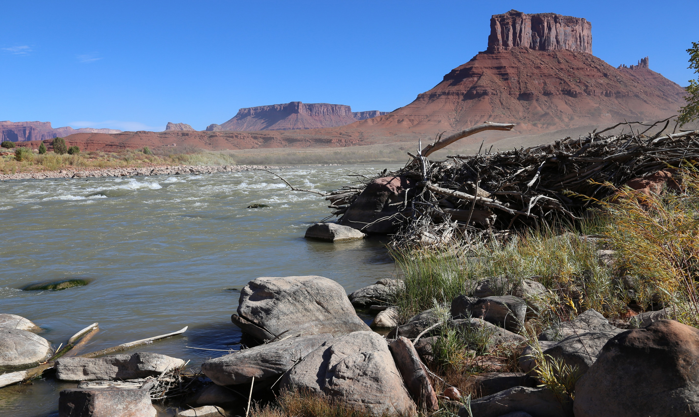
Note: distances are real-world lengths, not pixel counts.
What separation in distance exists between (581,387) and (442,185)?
6928mm

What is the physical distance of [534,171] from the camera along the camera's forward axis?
8.02 m

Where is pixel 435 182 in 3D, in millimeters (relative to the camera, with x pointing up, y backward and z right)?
(518, -9234, 1687)

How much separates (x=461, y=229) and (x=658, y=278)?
4.46m

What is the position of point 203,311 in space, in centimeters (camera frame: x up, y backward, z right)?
(-118, -538, -167)

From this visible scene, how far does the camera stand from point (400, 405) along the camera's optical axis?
2654 millimetres

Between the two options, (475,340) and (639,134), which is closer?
(475,340)

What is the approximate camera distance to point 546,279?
13.9ft

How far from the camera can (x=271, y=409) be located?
288 cm

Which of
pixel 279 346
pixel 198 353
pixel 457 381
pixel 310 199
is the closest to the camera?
pixel 457 381

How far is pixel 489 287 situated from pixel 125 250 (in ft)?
24.4

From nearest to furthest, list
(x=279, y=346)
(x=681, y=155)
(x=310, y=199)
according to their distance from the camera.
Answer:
(x=279, y=346) < (x=681, y=155) < (x=310, y=199)

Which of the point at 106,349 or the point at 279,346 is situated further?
the point at 106,349

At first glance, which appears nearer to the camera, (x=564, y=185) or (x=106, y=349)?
(x=106, y=349)

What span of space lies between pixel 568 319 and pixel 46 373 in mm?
4118

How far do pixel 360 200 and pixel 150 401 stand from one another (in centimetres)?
736

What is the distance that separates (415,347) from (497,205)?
15.9 feet

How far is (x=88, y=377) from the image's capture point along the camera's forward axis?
12.0ft

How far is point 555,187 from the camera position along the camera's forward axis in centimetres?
795

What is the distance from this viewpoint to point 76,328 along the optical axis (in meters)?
4.96

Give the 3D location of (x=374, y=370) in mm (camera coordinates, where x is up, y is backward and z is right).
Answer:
(-961, -2791, 146)

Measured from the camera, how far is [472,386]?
2840 mm

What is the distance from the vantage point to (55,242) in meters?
10.0
